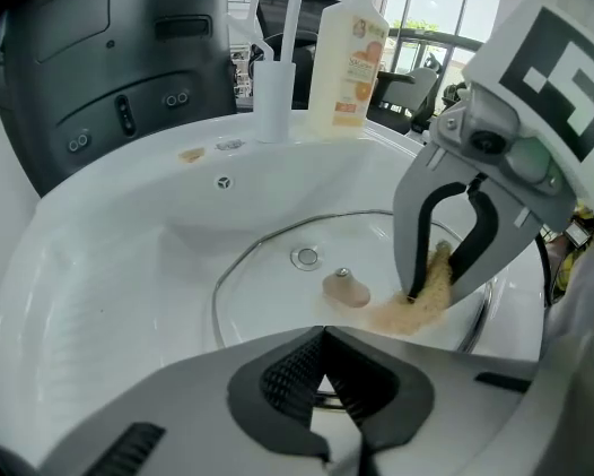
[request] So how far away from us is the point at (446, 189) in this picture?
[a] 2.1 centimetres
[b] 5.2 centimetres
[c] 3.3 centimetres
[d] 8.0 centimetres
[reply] d
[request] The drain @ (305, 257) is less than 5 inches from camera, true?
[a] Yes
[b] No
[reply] b
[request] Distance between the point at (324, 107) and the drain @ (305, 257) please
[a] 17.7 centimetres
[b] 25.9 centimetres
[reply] b
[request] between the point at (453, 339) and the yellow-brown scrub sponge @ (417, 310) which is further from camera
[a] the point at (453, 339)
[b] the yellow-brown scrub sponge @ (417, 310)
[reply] a
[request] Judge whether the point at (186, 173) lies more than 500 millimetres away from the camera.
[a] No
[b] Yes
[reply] a
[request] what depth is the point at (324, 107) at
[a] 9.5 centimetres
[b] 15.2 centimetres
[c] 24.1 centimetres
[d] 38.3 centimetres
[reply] c
